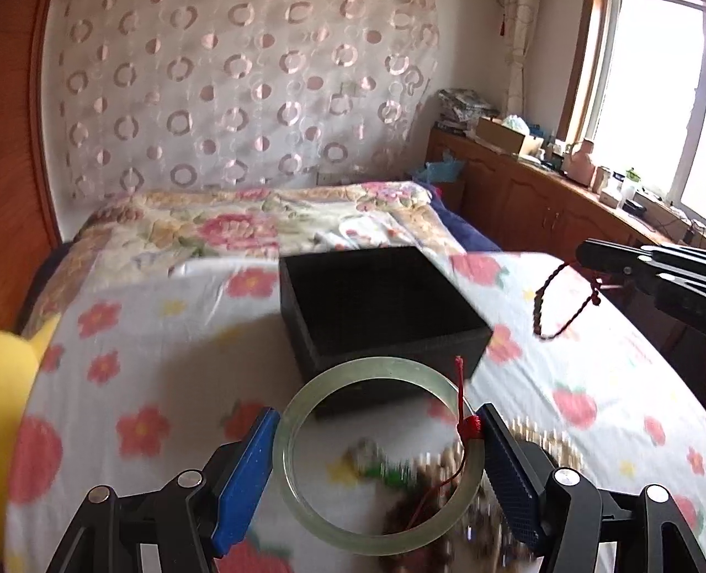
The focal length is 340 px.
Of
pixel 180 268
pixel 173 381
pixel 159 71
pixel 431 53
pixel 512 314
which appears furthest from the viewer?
pixel 431 53

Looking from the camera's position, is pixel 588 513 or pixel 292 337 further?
pixel 292 337

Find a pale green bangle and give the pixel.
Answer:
(380, 456)

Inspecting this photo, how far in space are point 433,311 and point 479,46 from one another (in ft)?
7.99

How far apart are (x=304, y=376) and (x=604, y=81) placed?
7.393 ft

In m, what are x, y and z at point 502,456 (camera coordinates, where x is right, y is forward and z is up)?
(0.042, 0.081, -0.048)

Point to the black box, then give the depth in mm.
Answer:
(380, 307), 316 mm

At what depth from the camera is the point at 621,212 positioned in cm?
111.4

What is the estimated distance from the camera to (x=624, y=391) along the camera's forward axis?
25.0 centimetres

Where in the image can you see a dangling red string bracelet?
(551, 301)

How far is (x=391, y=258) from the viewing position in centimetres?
30.5

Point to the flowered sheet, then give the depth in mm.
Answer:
(131, 390), 211 mm

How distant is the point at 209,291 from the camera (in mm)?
319

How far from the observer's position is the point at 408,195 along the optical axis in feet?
4.44

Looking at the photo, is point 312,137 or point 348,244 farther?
point 312,137

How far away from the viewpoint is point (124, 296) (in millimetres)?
300

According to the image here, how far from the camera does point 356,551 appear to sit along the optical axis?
8.0cm

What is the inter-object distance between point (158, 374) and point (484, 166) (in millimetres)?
1906

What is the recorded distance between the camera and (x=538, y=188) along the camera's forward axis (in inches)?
55.85

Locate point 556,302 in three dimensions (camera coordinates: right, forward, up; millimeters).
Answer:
(252, 369, -15)

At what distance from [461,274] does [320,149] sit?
1.84m
